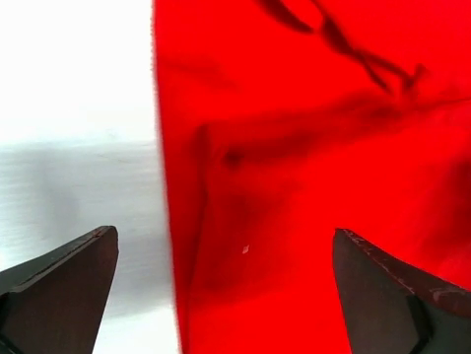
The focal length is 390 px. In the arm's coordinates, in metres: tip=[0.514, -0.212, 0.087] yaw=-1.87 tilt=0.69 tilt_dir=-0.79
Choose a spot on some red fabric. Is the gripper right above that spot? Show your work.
Red fabric: pixel (364, 93)
Spot straight below the gripper: (181, 189)
Error right in the picture ≈ 0.109 m
Error up in the picture ≈ 0.049 m
Picture right, in the arm's axes = (cos(yaw), sin(yaw)) = (cos(-1.87), sin(-1.87)) = (-0.295, -0.956)
Picture up, in the arm's axes = (-sin(yaw), cos(yaw)) = (0.956, -0.295)
Move = error right * picture right + error up * picture up = 0.109 * (-0.295, -0.956) + 0.049 * (0.956, -0.295) = (0.015, -0.119) m
Goal = tip + move = (0.514, -0.212) + (0.015, -0.119) = (0.529, -0.331) m
Distance to move = sqrt(0.015^2 + (-0.119)^2) = 0.120 m
Lined up (within 0.02 m)? 0.120 >= 0.02, so no
